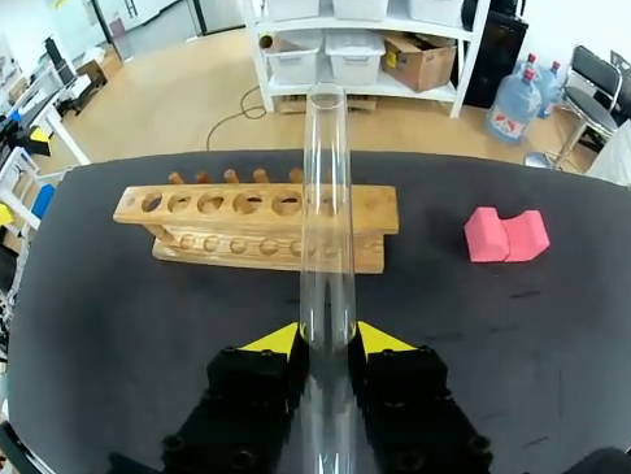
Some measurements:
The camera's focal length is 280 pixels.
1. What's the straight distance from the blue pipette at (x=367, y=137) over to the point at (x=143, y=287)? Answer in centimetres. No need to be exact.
no blue pipette in view
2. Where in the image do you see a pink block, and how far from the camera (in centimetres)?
(x=512, y=231), 23 cm
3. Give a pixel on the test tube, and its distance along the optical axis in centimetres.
(x=326, y=222), 10 cm
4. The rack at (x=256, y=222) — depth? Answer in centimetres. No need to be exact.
approximately 18 cm
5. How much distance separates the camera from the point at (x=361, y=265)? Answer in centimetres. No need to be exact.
approximately 24 cm
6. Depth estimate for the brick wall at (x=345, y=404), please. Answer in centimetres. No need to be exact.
brick wall not visible
